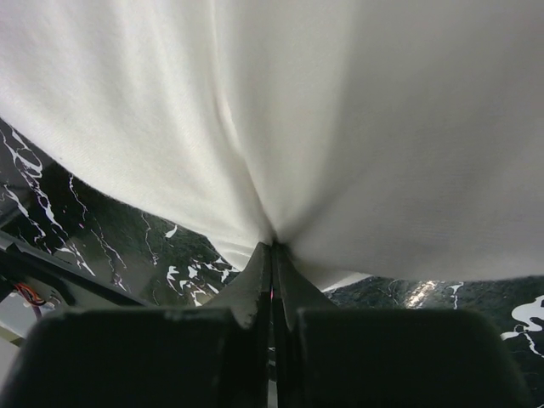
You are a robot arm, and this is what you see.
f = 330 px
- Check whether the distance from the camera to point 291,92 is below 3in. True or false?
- false
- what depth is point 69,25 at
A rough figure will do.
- 12cm, roughly.
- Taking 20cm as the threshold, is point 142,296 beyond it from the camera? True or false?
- true
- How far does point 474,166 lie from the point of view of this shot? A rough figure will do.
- Looks like 10cm.
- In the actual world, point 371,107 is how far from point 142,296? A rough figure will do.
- The distance is about 26cm.
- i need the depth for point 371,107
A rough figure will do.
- Close to 10cm.
